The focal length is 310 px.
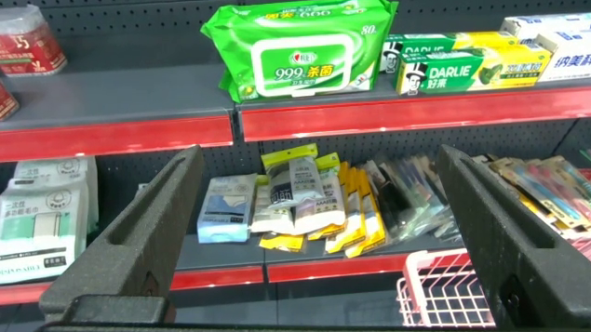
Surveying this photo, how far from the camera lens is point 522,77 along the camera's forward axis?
0.387 m

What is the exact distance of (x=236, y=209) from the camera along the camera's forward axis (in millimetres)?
715

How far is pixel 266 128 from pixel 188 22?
33.7cm

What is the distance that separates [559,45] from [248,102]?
1.276 feet

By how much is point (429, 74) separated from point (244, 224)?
48.8cm

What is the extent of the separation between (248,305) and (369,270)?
1.550 ft

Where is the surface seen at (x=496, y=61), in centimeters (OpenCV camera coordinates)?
(24.4, -12.7, 36.8)

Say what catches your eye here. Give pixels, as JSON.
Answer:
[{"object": "cart", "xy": [445, 287]}]

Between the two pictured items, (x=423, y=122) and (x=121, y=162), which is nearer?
(x=423, y=122)

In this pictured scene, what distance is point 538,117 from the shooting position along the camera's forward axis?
1.323 ft

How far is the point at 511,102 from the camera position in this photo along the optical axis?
0.391 metres

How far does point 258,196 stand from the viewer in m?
0.748

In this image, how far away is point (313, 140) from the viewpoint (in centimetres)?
78.4

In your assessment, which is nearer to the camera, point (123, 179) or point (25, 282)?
point (25, 282)

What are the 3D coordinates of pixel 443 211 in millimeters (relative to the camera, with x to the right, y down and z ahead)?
(327, 101, 674)

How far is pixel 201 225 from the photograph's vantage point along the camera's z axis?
0.685 metres

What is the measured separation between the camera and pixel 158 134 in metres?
0.386

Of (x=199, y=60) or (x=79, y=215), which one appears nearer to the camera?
(x=199, y=60)
